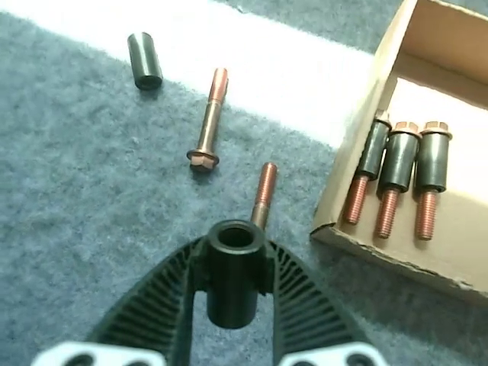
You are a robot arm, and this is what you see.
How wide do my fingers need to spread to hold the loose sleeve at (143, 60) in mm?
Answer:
17 mm
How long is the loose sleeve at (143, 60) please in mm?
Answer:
38 mm or so.
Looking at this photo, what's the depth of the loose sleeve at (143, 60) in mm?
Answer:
The loose sleeve at (143, 60) sits about 224 mm away.
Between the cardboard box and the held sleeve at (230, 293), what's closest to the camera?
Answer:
The held sleeve is closest.
